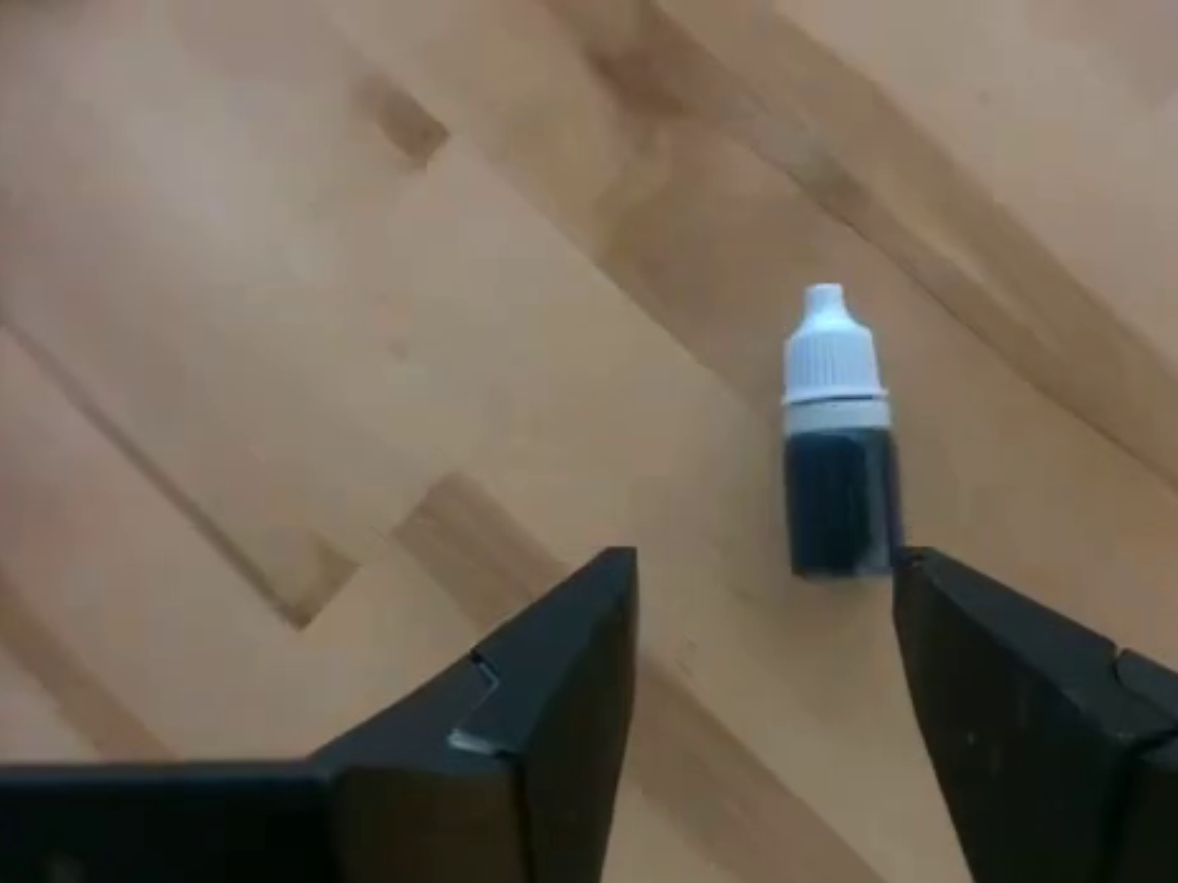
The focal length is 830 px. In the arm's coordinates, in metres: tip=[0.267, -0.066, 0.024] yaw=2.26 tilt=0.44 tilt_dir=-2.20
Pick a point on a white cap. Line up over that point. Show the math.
White cap: pixel (832, 360)
Spot straight below the gripper: (791, 576)
Gap right in the picture ≈ 0.006 m
Gap up in the picture ≈ 0.036 m
Picture right, in the arm's axes = (cos(yaw), sin(yaw)) = (cos(2.26), sin(2.26)) = (-0.636, 0.772)
Picture up, in the arm's axes = (-sin(yaw), cos(yaw)) = (-0.772, -0.636)
Move = gap right × picture right + gap up × picture up = 0.006 × (-0.636, 0.772) + 0.036 × (-0.772, -0.636) = (-0.032, -0.018) m
New position = tip + move = (0.267, -0.066) + (-0.032, -0.018) = (0.235, -0.084) m
Length of the move = √((-0.032)² + (-0.018)²) = 0.037 m
Lined up before the move (within 0.02 m)? 0.037 ≥ 0.02, so no
